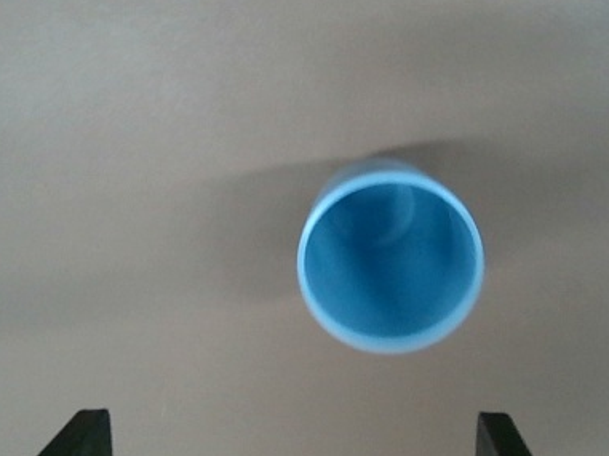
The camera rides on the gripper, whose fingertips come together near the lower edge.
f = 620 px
1. For alignment with the blue cup located at [389, 260], would you move the gripper left or right?
right
2. Please estimate how far the blue cup located at [389, 260] lies ahead of the gripper tips along its pointing axis. [mm] No need to be exact.
185
3. Please tell me how far I should go up or down in the tool frame to center on the blue cup located at [389, 260]. [mm] No need to be exact. Count down as positive.
-21
